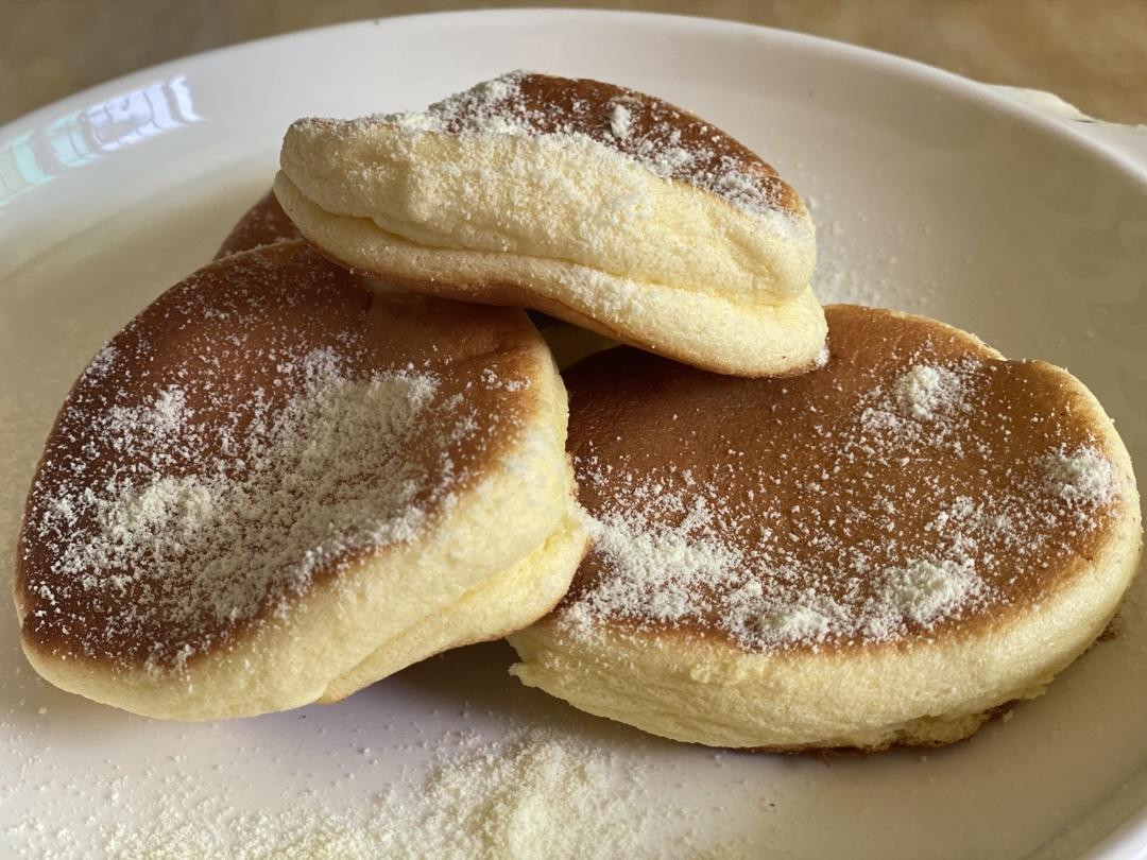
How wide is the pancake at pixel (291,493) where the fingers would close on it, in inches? About 3.5 in
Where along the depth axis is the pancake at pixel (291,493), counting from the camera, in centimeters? About 27.3 cm
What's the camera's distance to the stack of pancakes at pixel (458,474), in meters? About 0.256 m
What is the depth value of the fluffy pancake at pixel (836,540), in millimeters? About 272 mm
